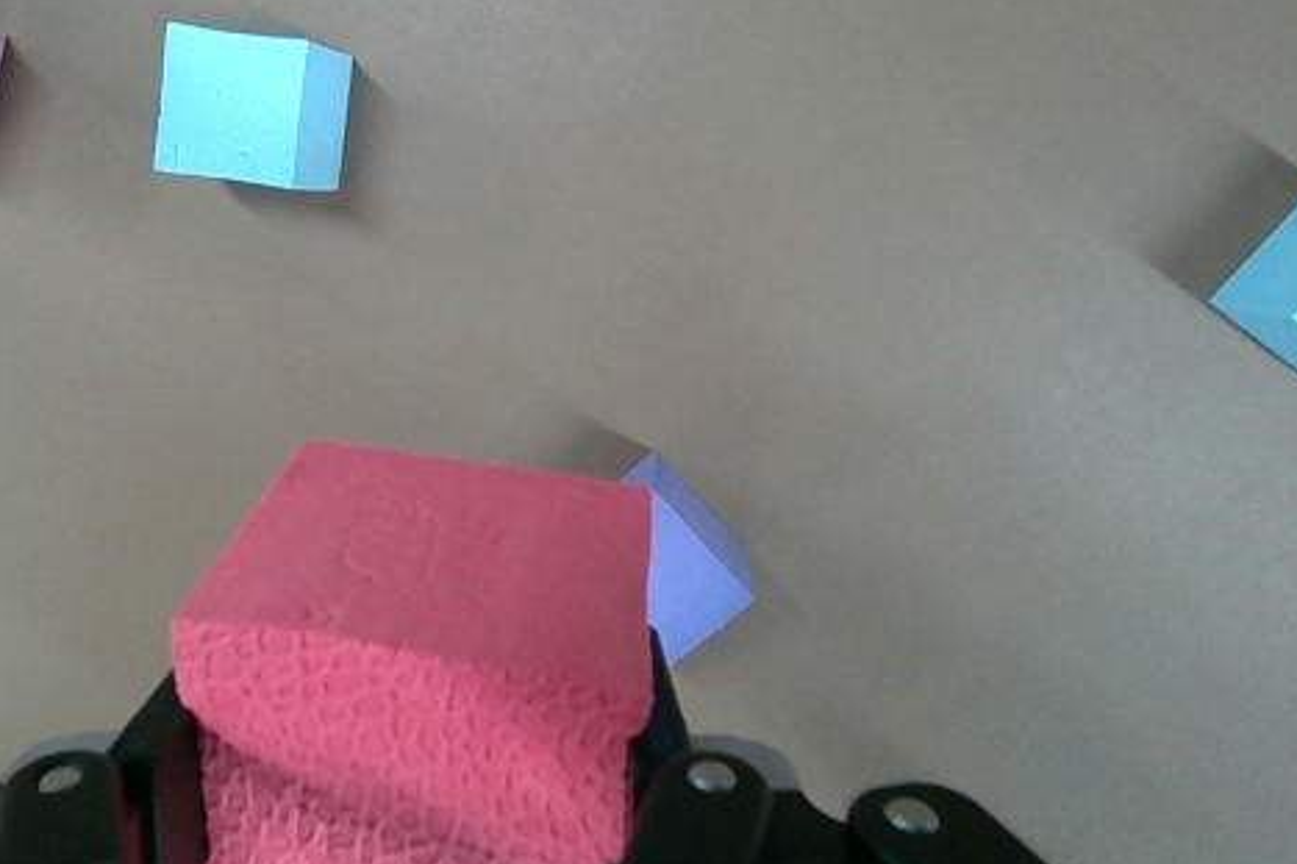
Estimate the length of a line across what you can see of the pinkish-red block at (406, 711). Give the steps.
True span ≈ 5.7 cm
Edges: (184, 702), (644, 721)
Span in the image = √((644 - 184)² + (721 - 702)²) = 460 px
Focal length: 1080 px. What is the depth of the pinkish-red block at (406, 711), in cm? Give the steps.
Depth = focal length · true span / span in the image = 1080 · 5.7 / 460 = 13.4 cm
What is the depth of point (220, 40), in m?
0.42
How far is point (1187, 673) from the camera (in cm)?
45.4
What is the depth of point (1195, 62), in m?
0.42
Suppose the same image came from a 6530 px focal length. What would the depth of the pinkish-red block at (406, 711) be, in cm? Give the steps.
Depth = focal length · true span / span in the image = 6530 · 5.7 / 460 = 80.9 cm
